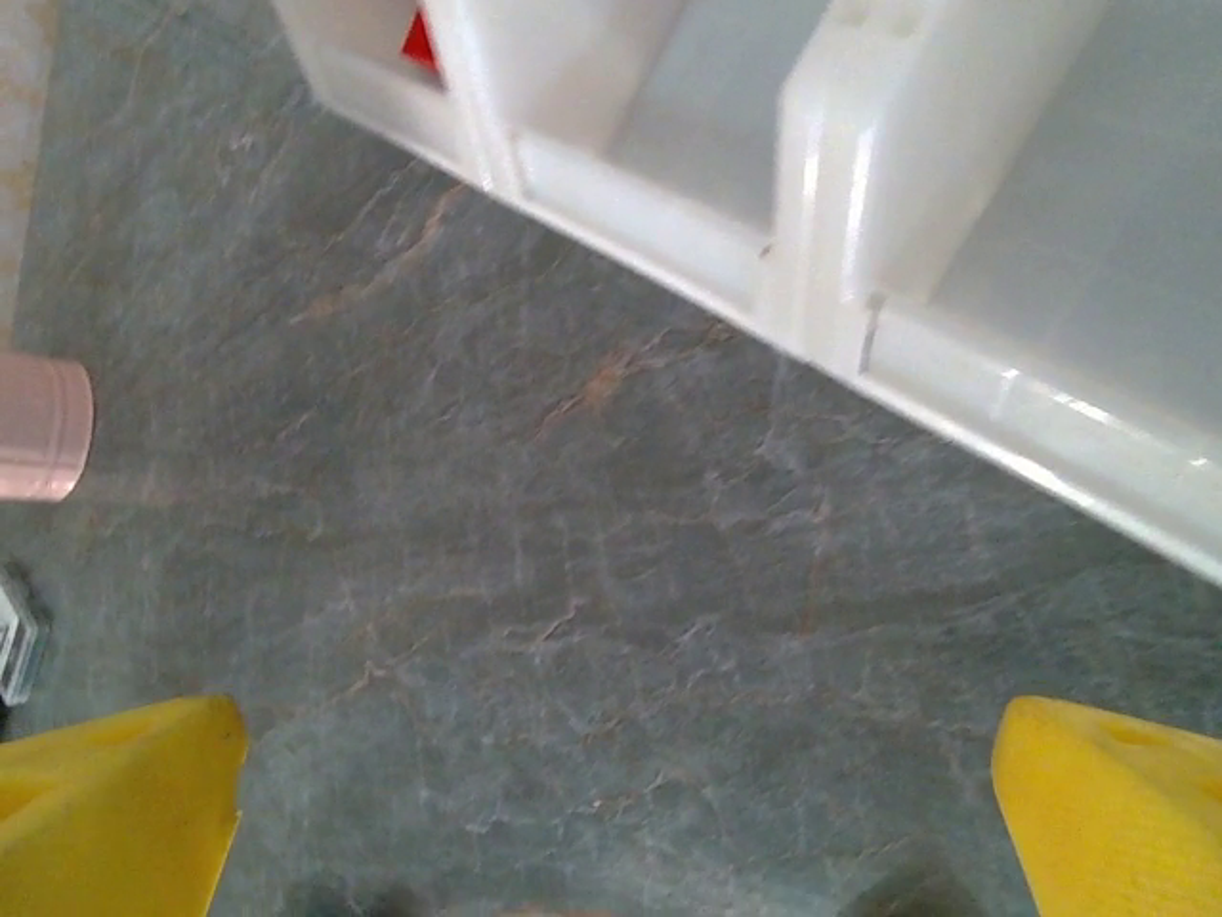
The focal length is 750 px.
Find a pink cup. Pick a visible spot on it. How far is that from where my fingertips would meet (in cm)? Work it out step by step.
Where the fingertips would meet: pixel (621, 733), depth ~ 9.3 cm
Pink cup: pixel (44, 392), depth ~ 44.3 cm
Ahead = object depth - fingertip depth = 44.3 - 9.3 = 35.0 cm
Right of the fingertips ~ -34.4 cm
Down from the fingertips ~ -7.1 cm
Distance = sqrt(ahead**2 + right**2 + down**2) = sqrt(35.0**2 + (-34.4)**2 + (-7.1)**2) = 49.6 cm
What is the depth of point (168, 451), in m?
0.403
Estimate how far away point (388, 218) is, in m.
0.319
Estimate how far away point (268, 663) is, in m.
0.335
